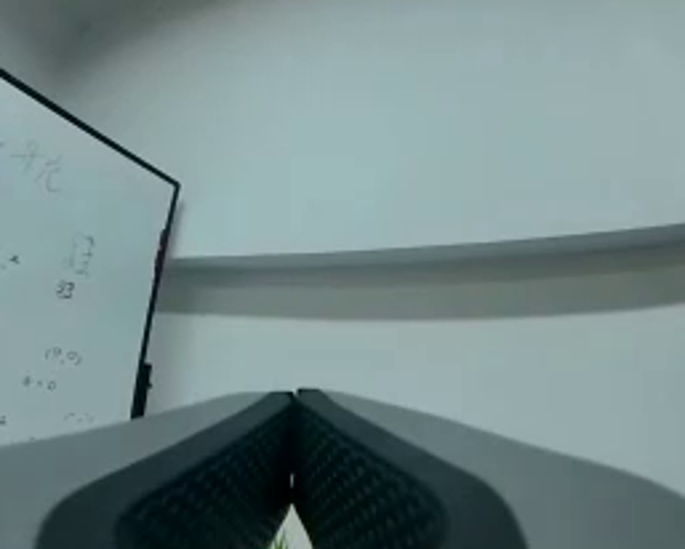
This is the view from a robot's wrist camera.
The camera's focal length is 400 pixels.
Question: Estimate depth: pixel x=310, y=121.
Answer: 114.4 centimetres

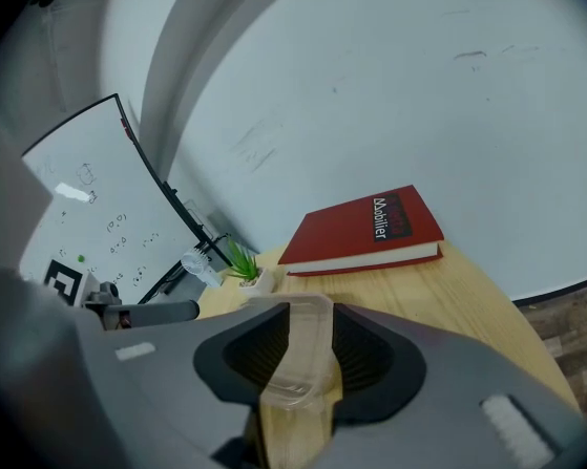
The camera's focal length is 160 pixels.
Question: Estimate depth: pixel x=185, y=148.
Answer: 66.3 centimetres

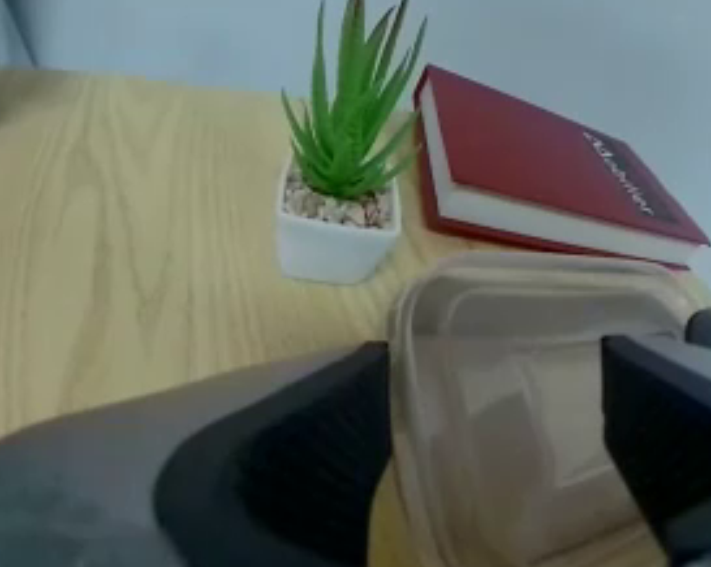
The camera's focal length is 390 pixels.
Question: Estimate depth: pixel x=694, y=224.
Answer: 24.8 centimetres

